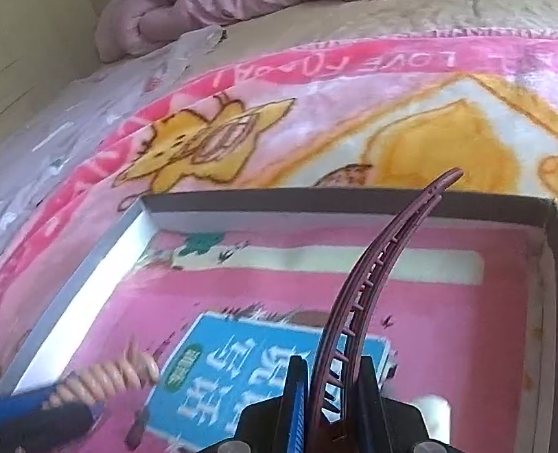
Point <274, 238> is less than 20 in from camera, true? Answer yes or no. yes
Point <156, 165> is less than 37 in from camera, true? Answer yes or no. yes
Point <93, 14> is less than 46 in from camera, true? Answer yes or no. no
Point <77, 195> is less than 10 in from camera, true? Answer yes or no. no
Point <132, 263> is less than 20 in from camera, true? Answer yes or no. yes
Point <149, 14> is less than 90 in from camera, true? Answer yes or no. yes
